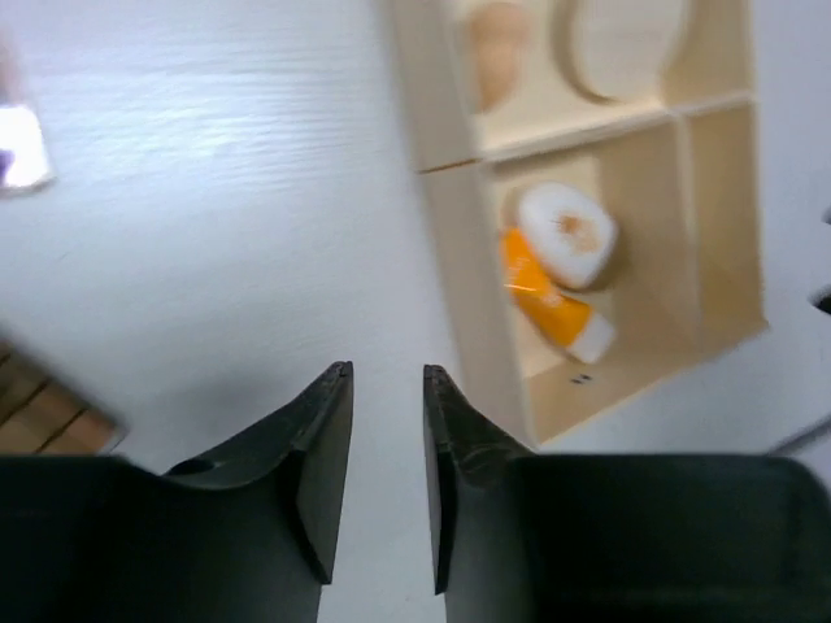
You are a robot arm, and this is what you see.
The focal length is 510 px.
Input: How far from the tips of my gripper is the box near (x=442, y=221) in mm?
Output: 178mm
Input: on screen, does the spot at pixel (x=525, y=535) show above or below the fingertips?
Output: below
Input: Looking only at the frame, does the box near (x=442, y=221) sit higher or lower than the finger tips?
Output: higher
